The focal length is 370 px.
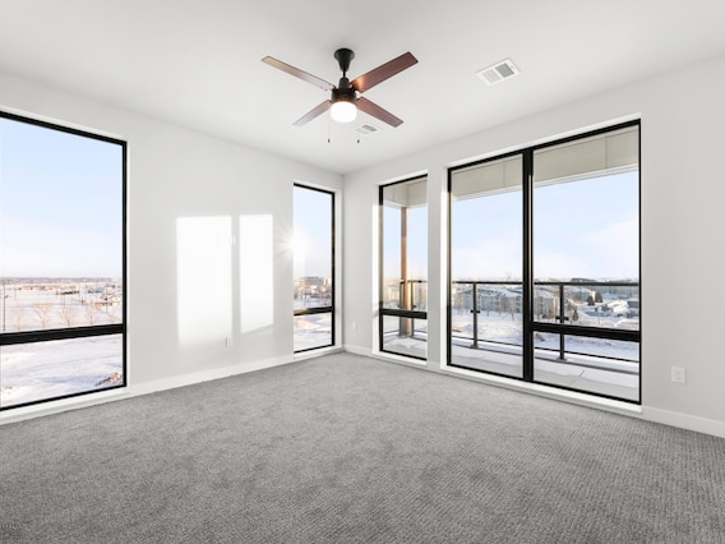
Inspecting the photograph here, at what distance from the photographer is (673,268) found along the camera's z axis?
2.95 m

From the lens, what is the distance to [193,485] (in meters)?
2.05

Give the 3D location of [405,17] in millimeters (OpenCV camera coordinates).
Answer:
(262, -1584, 2323)

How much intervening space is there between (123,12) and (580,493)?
151 inches

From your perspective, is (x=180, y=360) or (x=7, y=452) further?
(x=180, y=360)

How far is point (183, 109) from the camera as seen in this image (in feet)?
11.6

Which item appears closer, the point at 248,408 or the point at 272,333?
the point at 248,408

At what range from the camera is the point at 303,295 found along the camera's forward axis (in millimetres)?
5268

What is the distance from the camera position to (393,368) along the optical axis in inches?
184

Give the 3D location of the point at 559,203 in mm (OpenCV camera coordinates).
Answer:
(2090, -727, 4008)

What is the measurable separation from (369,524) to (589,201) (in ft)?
12.1

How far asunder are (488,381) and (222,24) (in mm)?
3935

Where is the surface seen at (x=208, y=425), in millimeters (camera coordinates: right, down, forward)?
(-1203, 1198, 2876)

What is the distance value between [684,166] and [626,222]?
2.78ft

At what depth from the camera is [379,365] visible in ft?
15.7

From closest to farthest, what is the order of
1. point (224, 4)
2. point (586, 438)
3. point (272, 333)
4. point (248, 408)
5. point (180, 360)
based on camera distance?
1. point (224, 4)
2. point (586, 438)
3. point (248, 408)
4. point (180, 360)
5. point (272, 333)

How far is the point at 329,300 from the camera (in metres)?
5.66

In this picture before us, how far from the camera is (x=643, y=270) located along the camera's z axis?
3.09m

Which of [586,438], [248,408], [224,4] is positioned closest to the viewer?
[224,4]

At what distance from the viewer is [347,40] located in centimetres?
252

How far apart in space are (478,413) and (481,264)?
194 cm

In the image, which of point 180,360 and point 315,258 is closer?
point 180,360

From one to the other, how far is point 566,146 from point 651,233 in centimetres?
126
